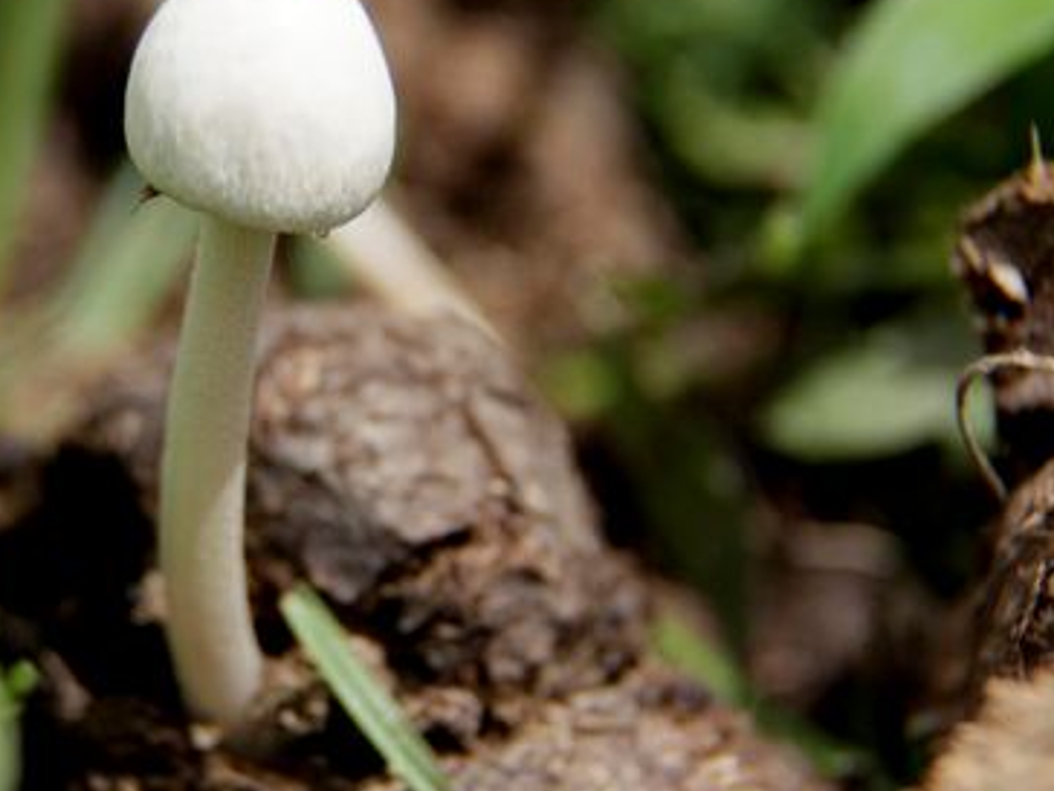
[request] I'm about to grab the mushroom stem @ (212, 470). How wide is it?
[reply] 0.6 cm.
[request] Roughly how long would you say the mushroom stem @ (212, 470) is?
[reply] 3.8 cm.
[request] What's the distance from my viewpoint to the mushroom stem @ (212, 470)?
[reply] 22.3 cm.
